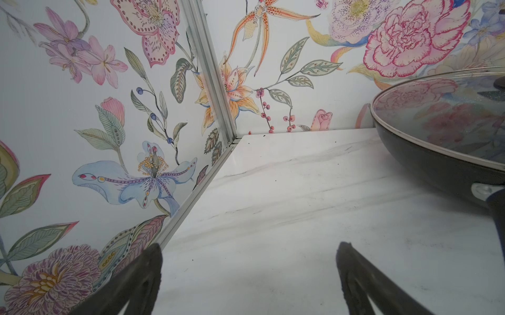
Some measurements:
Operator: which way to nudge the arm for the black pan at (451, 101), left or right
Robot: Right
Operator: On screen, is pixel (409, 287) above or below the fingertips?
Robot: Below
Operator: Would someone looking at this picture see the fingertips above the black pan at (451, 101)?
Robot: No
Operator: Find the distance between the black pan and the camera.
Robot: 31 centimetres
